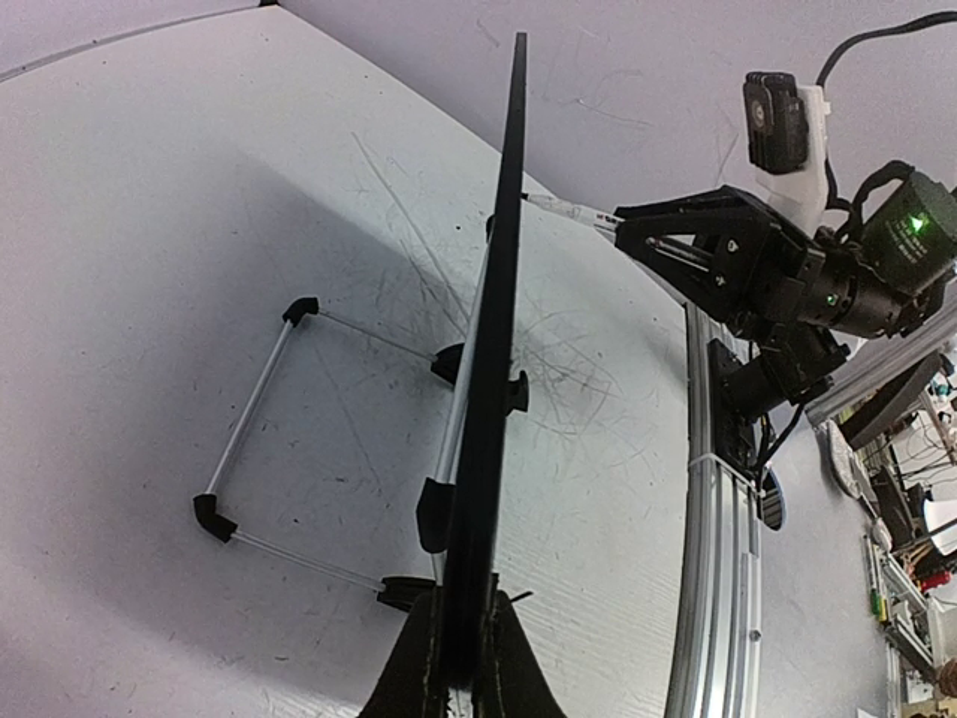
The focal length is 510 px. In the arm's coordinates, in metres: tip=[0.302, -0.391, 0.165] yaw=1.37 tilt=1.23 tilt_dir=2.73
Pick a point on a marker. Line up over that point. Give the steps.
Marker: pixel (600, 220)
Going straight down, the gripper lands at: (290, 659)
Gap right in the picture ~ 0.085 m
Gap up in the picture ~ 0.203 m
Picture right, in the arm's axes = (cos(yaw), sin(yaw)) = (cos(1.37), sin(1.37)) = (0.199, 0.980)
Picture up, in the arm's axes = (-sin(yaw), cos(yaw)) = (-0.980, 0.199)
Move = gap right * picture right + gap up * picture up = 0.085 * (0.199, 0.980) + 0.203 * (-0.980, 0.199) = (-0.182, 0.124) m
Goal = tip + move = (0.302, -0.391) + (-0.182, 0.124) = (0.120, -0.267) m
Distance to move = sqrt((-0.182)**2 + 0.124**2) = 0.220 m
Lined up before moving (within 0.02 m)? 0.220 >= 0.02, so no
